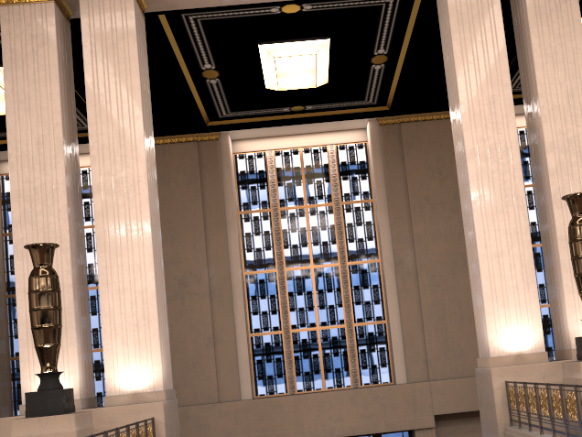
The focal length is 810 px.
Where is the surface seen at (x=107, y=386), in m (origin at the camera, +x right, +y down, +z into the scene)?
(-2.24, 2.05, 9.89)

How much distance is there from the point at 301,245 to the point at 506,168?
785 centimetres

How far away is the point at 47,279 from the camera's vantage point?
875 centimetres

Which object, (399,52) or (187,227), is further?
(187,227)

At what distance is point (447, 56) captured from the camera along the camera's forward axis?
36.0 feet

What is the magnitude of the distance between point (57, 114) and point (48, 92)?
321 mm

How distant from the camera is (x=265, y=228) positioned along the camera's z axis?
17693 mm

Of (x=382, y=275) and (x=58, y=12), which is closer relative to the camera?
(x=58, y=12)

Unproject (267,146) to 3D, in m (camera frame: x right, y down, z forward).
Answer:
(-0.50, -1.58, 17.99)

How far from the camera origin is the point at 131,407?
31.4 feet

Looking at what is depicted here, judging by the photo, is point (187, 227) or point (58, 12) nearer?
point (58, 12)

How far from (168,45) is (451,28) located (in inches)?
182

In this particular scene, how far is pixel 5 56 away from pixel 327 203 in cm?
849

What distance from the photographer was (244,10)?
12240 millimetres

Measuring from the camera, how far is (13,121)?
1055 centimetres

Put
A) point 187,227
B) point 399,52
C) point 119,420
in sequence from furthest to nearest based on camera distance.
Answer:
point 187,227 → point 399,52 → point 119,420

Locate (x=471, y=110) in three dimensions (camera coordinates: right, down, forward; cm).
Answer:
(233, -139, 1042)

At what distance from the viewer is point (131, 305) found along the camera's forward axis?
1007cm

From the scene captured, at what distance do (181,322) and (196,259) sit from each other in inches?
53.0

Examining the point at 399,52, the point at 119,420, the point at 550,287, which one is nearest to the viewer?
the point at 119,420

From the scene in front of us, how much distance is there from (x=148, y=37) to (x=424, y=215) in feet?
23.5

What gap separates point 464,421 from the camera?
54.0 ft

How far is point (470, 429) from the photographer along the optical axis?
53.9 ft
